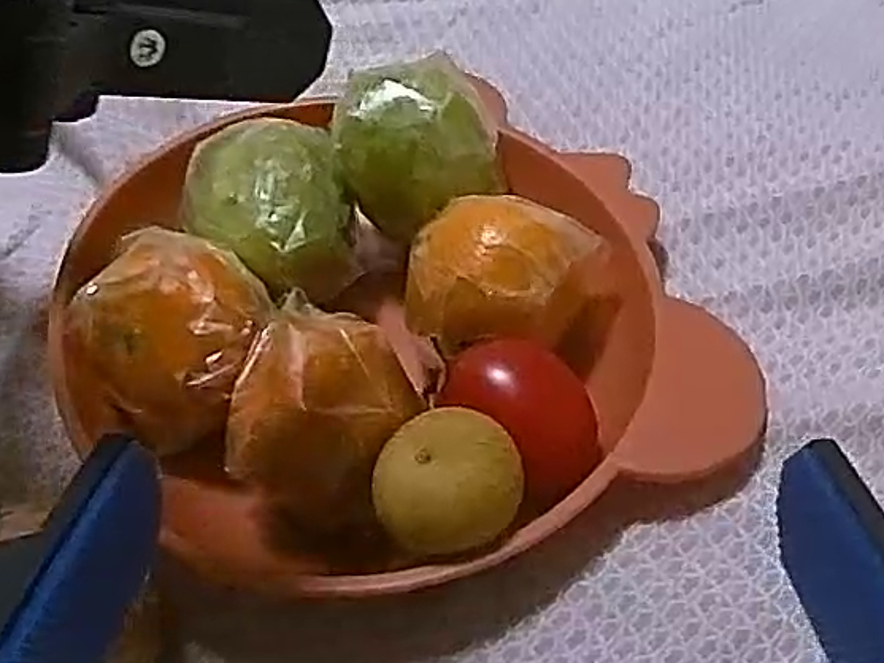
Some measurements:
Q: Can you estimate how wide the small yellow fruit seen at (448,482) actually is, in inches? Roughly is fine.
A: About 1 in.
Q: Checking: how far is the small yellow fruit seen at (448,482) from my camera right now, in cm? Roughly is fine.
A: About 16 cm.
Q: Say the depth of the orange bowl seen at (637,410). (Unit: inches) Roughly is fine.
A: About 7 in.
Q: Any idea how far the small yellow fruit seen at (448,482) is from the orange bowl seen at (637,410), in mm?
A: About 43 mm.
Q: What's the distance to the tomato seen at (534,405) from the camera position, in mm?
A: About 171 mm.
